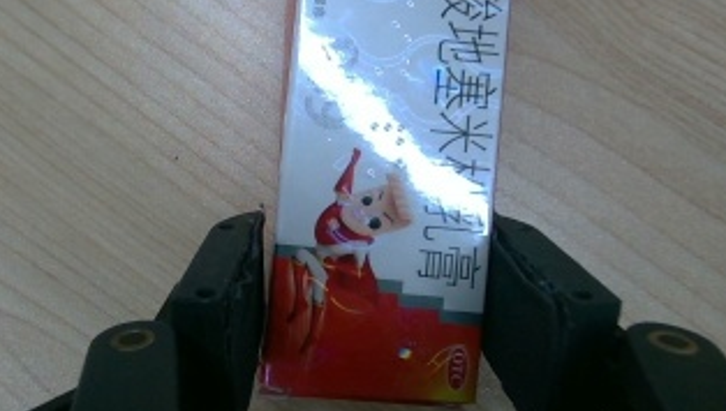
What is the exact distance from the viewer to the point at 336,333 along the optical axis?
8.7 cm

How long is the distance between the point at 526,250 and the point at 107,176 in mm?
91

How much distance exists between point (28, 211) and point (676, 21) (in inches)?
6.21

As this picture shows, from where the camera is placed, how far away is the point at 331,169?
88 mm

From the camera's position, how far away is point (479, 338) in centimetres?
8.9

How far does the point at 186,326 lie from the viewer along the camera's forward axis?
2.73 inches

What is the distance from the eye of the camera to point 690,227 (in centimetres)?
12.4

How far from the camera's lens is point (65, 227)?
0.11 m

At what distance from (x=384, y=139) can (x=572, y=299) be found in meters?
0.04

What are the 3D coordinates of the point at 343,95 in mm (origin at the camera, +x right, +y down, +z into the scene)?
(-4, -19, 88)

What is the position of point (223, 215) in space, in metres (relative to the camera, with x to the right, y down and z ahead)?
(-0.032, 0.002, 0.114)

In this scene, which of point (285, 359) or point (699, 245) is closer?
point (285, 359)

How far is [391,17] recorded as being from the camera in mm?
88

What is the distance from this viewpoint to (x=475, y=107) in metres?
0.09

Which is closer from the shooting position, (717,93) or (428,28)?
(428,28)

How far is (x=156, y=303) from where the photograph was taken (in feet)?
0.37

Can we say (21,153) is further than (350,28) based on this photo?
Yes

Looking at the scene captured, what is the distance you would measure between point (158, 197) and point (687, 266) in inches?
4.92

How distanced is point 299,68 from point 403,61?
0.059 ft

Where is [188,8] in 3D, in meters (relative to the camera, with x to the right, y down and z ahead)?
(-0.041, -0.046, 0.114)

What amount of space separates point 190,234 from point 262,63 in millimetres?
43
